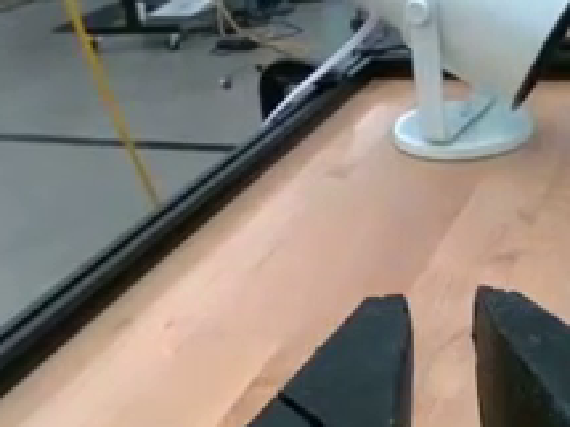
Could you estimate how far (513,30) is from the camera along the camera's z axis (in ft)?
1.807

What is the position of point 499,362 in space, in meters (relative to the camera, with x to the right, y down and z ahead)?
(0.023, 0.015, 0.089)

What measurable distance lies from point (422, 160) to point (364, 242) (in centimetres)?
12.6

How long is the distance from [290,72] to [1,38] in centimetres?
443.7

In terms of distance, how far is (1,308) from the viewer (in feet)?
7.097

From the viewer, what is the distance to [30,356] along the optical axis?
0.449 metres

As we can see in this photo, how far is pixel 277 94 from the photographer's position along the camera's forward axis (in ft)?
2.471

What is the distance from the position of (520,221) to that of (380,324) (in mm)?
439

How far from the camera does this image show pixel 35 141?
3239 millimetres

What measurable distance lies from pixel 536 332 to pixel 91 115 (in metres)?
3.444

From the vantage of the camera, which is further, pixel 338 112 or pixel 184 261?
pixel 338 112

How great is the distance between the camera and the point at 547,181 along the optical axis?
0.556m

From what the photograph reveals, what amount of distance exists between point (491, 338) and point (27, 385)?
379mm

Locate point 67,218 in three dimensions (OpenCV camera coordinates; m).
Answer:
(-0.632, 0.011, 2.587)

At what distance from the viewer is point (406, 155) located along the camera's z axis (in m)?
0.630

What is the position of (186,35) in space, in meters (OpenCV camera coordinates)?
(-0.465, -0.861, 4.150)

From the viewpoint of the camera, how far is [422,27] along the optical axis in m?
0.569

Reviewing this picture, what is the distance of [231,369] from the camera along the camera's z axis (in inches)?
16.58

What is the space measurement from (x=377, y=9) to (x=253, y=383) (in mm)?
302
